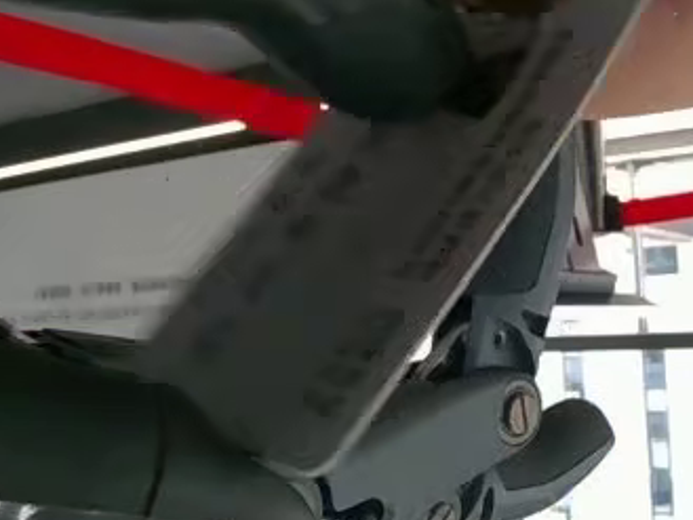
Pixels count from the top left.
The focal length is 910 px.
what depth is the point at (154, 146) at
About 12.6 feet
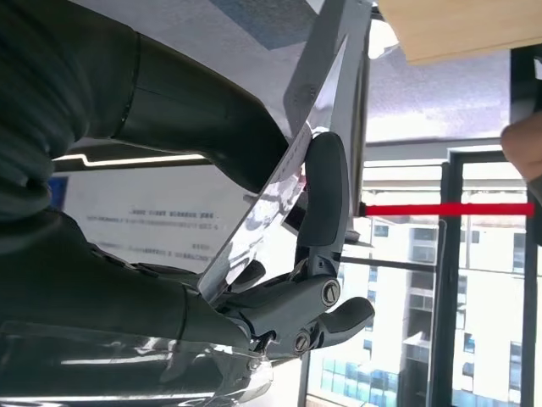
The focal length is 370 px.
what depth is the point at (282, 52) at
About 6.6 feet
